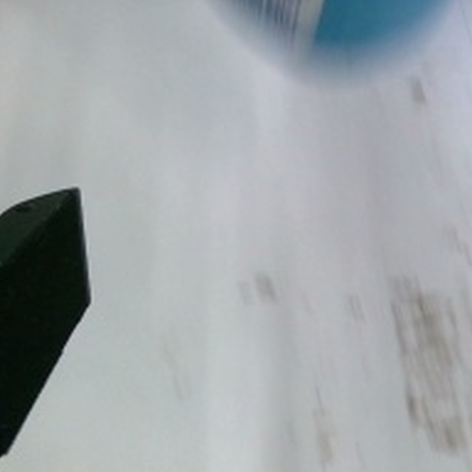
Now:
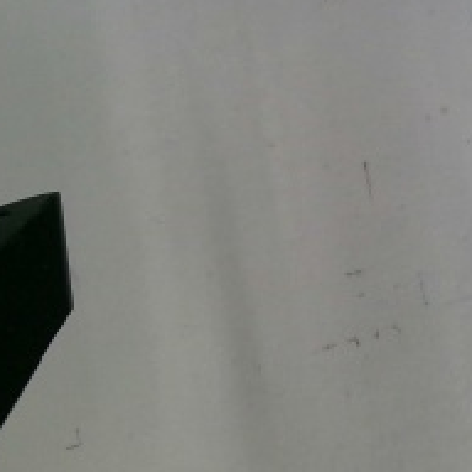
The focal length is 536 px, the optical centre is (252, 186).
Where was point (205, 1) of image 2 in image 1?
out of view
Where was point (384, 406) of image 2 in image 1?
out of view
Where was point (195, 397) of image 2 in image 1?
out of view
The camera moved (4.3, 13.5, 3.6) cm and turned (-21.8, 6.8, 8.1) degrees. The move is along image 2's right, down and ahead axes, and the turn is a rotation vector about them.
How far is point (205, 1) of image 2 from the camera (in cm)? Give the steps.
Same point in image 1: out of view, so can't triangulate
Estimated depth: about 22.0 cm
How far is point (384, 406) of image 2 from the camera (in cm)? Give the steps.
Same point in image 1: out of view, so can't triangulate
Estimated depth: about 21.6 cm
